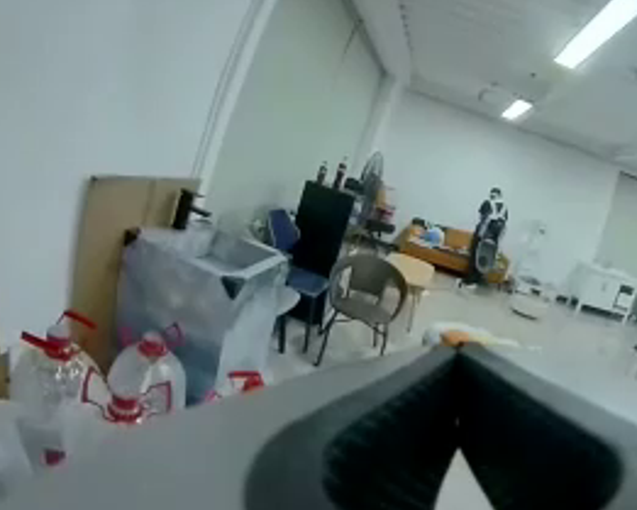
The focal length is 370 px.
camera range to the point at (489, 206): 451 cm
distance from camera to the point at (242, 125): 219 cm
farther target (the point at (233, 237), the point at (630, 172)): the point at (630, 172)
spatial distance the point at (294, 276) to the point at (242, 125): 104 cm
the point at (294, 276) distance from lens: 262 cm
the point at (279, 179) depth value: 300 cm
